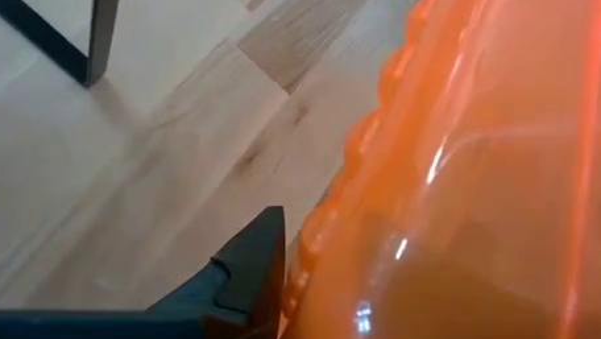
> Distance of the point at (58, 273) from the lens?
That's 159mm.
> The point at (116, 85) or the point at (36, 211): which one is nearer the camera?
The point at (36, 211), it seems.
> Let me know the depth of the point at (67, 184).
Maybe 167mm.
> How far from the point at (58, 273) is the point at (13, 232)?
It's about 22mm.
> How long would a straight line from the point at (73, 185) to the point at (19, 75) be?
That's roughly 50mm.
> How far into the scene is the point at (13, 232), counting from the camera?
Close to 155mm.
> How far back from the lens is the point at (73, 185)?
The depth is 168mm.
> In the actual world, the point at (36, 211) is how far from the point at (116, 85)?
About 62mm.
